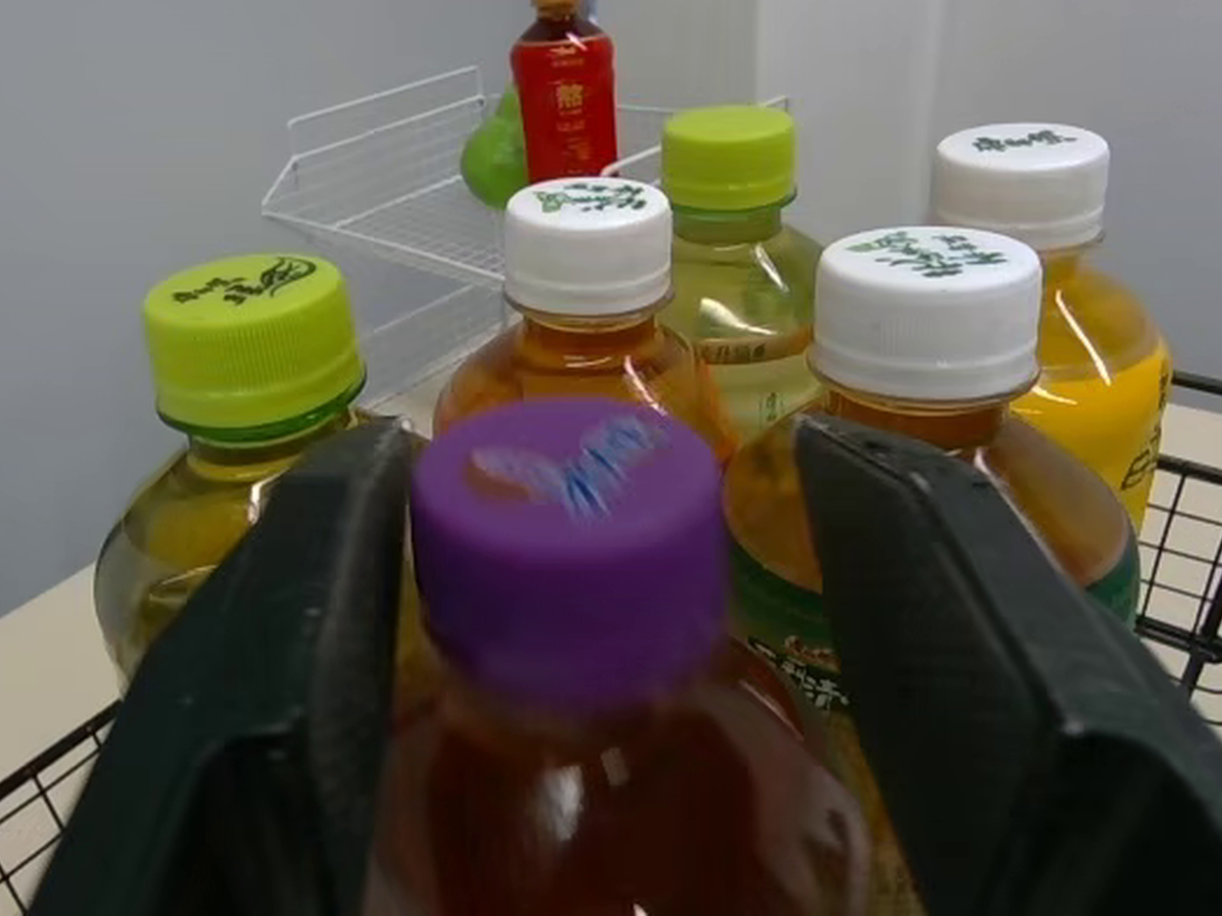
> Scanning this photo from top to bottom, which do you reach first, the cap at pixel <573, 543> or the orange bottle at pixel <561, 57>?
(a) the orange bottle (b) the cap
(a)
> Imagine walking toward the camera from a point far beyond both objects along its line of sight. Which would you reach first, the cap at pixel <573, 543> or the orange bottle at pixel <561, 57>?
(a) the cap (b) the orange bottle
(b)
